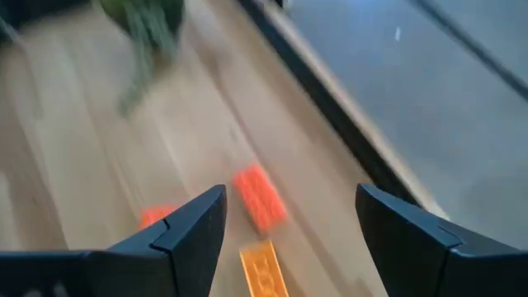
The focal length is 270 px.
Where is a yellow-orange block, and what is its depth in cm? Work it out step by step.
Position in the image: (265, 280)
Opposite edges: (246, 278), (278, 268)
Span in pixels = √((278 - 246)² + (278 - 268)²) = 34 px
Real span ≈ 3.1 cm
Distance from the camera = focal length × real span / span in pixels = 270 × 3.1 / 34 = 24.6 cm
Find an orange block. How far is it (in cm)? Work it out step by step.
Position in the image: (265, 205)
Opposite edges: (245, 206), (275, 189)
Span in pixels = √((275 - 245)² + (206 - 189)²) = 34 px
Real span ≈ 3.7 cm
Distance from the camera = focal length × real span / span in pixels = 270 × 3.7 / 34 = 29.4 cm
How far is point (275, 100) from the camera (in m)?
0.342
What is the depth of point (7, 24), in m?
0.375
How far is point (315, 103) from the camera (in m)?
0.339
